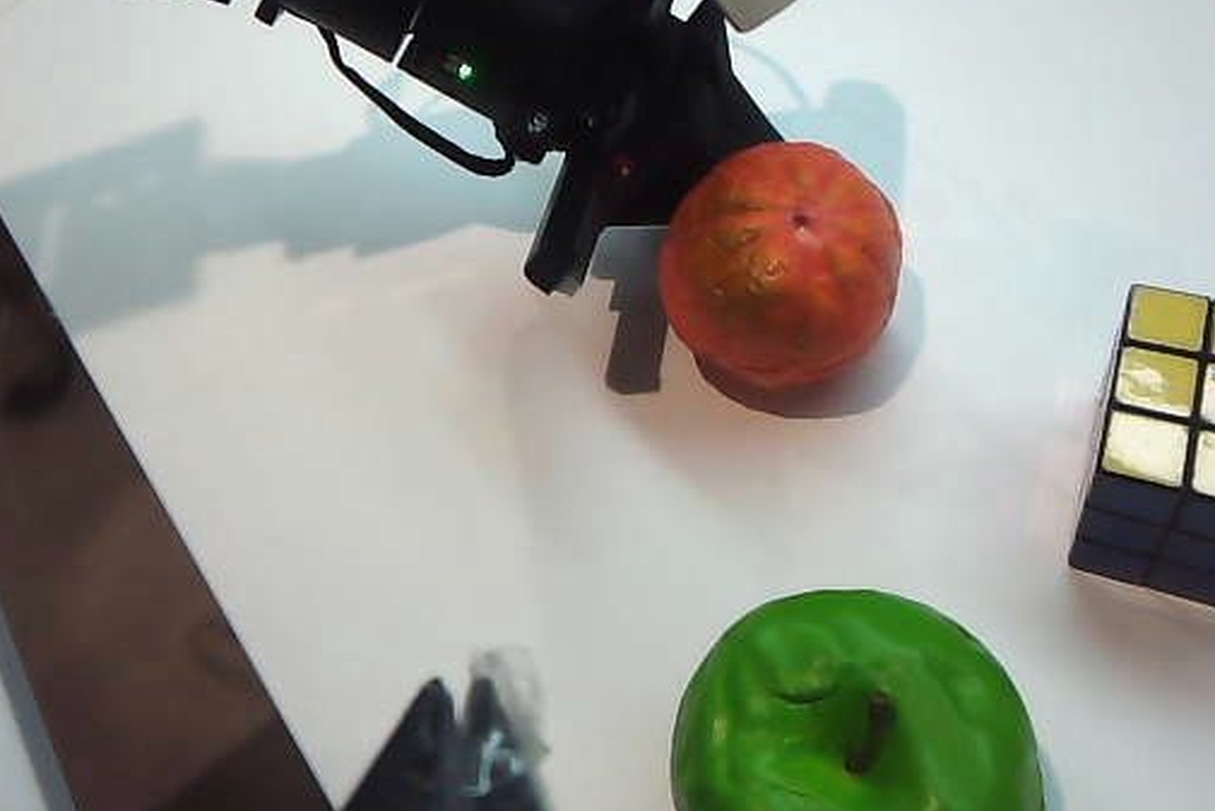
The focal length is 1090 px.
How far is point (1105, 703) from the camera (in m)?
0.281
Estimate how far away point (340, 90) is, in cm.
49.8
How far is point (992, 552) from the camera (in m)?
0.310
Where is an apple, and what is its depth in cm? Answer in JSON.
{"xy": [850, 723], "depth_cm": 23.1}
